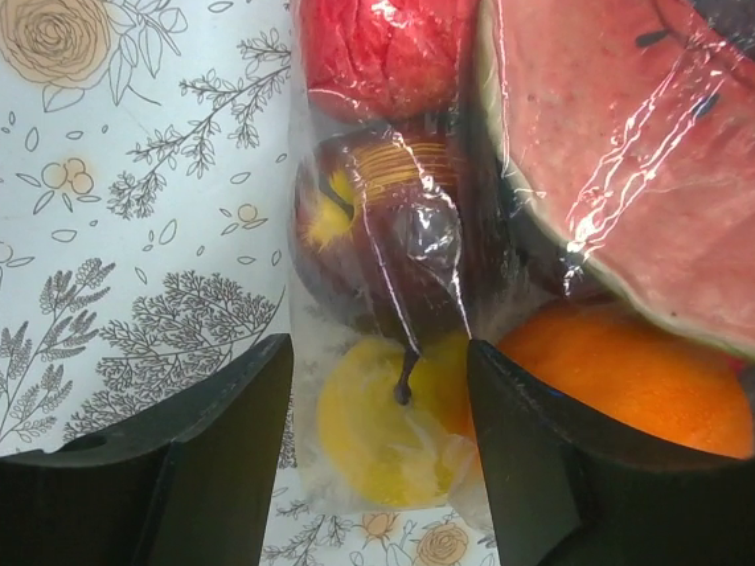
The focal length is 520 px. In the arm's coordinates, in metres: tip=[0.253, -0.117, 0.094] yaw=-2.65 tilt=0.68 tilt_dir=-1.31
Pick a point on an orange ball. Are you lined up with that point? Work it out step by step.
Orange ball: at (667, 386)
Where the gripper would land if lowered straight down: (377, 349)
Offset right in the picture ≈ 0.064 m
Offset up in the picture ≈ 0.000 m
Picture right, in the arm's axes = (cos(yaw), sin(yaw)) = (cos(-2.65), sin(-2.65)) = (-0.882, -0.472)
Picture up, in the arm's axes = (-sin(yaw), cos(yaw)) = (0.472, -0.882)
Move = offset right * picture right + offset up * picture up = 0.064 * (-0.882, -0.472) + 0.000 * (0.472, -0.882) = (-0.056, -0.030) m
New position = tip + move = (0.253, -0.117) + (-0.056, -0.030) = (0.197, -0.147) m
Distance to move = sqrt((-0.056)^2 + (-0.030)^2) = 0.064 m
Lined up (within 0.02 m)? 0.064 >= 0.02, so no
